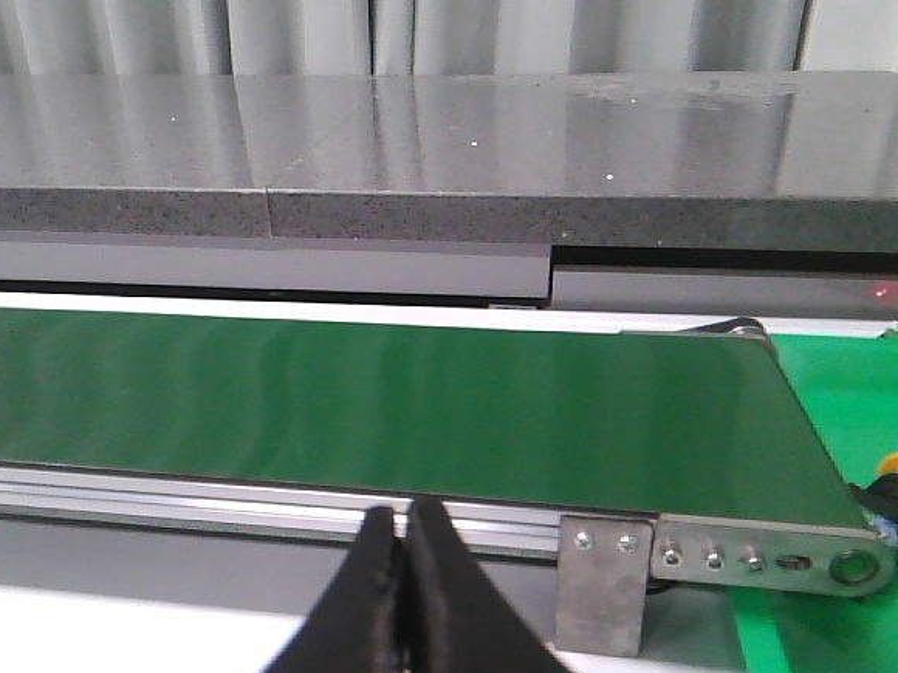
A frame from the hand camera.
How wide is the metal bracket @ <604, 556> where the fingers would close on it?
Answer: 3.3 centimetres
